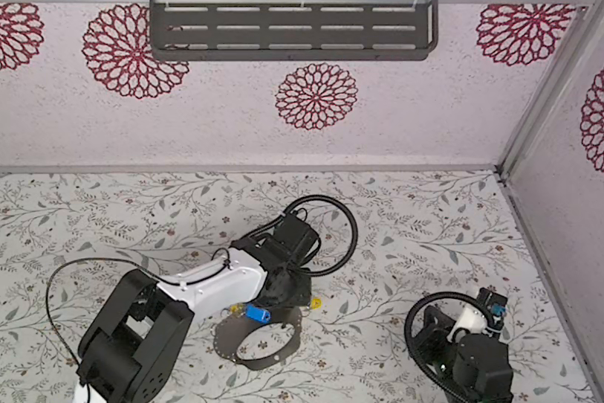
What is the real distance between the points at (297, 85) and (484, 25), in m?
0.358
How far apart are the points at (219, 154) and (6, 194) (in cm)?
47.5
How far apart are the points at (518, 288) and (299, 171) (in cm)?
50.1
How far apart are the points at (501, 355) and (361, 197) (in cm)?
56.3
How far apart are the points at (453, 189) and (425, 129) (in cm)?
14.6
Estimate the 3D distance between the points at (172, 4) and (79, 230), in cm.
47.9
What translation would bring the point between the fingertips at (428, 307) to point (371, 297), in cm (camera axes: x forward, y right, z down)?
13.7, -5.5, 0.3
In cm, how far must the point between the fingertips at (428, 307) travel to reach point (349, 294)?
17.2
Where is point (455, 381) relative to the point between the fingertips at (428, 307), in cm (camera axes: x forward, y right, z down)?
-18.1, -3.3, 6.7
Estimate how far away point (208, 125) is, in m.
1.194
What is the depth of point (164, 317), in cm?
58.8
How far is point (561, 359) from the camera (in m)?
0.951
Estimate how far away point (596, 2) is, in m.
0.953
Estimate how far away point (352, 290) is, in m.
1.043
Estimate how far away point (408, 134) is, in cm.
122.2
